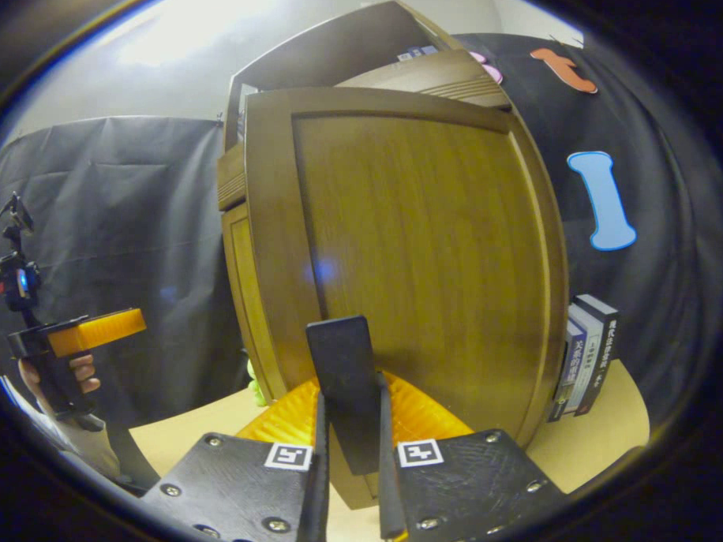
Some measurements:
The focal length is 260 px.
Question: By what amount is the spot at (x=365, y=127) deeper than the spot at (x=331, y=380)? Measure in cm. Reply in plain English.
Answer: The spot at (x=365, y=127) sits deeper in the scene than the spot at (x=331, y=380), by 3.6cm.

Question: Find which of the spot at (x=477, y=186) and the spot at (x=170, y=215) lies farther from the camera. Reply in plain English.
Answer: Of the spot at (x=477, y=186) and the spot at (x=170, y=215), the one sitting further away is the spot at (x=170, y=215).

Question: Which is farther out, the spot at (x=219, y=133) or the spot at (x=433, y=267)? Reply in plain English.
Answer: Of the spot at (x=219, y=133) and the spot at (x=433, y=267), the one sitting further away is the spot at (x=219, y=133).

Question: I'm wondering how far the spot at (x=477, y=186) is from the spot at (x=365, y=127). Measure in cm. Reply in plain English.
Answer: A string stretched from the spot at (x=365, y=127) to the spot at (x=477, y=186) would measure 10.1cm.

